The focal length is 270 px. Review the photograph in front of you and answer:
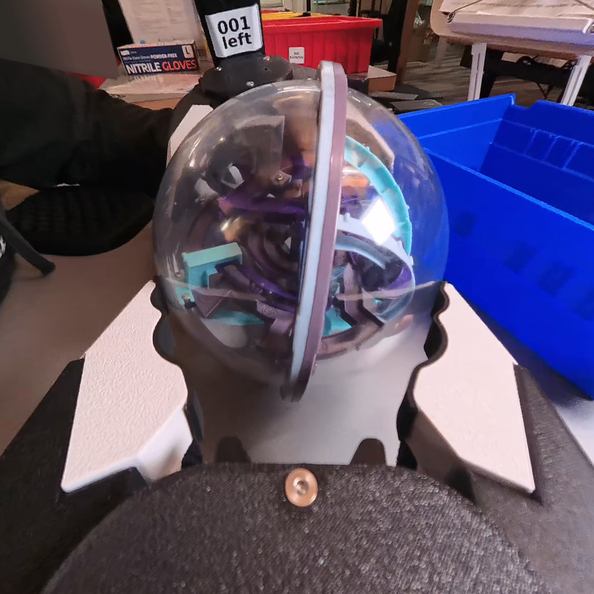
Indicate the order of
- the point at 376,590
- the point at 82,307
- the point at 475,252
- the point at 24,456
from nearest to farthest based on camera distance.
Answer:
1. the point at 376,590
2. the point at 24,456
3. the point at 475,252
4. the point at 82,307

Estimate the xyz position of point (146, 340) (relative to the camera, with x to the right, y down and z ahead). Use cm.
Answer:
(-4.8, 1.4, 8.8)

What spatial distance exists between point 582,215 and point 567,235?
0.217 m

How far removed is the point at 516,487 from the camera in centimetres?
5.3

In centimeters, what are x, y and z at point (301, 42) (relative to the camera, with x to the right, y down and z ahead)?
(1.2, -61.4, 65.5)

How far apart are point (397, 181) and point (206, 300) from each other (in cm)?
8.7

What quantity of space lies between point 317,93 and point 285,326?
0.291 ft

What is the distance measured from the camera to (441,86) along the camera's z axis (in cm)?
377.3

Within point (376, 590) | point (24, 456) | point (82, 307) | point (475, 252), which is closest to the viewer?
point (376, 590)

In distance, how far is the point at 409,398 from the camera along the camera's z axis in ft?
0.230

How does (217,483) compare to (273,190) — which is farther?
(273,190)

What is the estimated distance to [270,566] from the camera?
0.041m

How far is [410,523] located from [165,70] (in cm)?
115.5

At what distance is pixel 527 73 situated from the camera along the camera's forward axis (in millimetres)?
1427

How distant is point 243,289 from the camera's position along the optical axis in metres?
0.104

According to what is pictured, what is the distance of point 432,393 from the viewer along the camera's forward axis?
0.232ft

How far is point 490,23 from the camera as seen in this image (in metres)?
0.327

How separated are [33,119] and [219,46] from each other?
0.827 ft

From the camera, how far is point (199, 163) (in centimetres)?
11.0

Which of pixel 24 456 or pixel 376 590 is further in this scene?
pixel 24 456

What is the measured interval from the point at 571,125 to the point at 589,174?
0.055m

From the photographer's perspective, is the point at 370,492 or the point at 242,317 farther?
the point at 242,317

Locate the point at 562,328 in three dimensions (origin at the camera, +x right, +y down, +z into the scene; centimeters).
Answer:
(17.5, 2.1, 17.6)
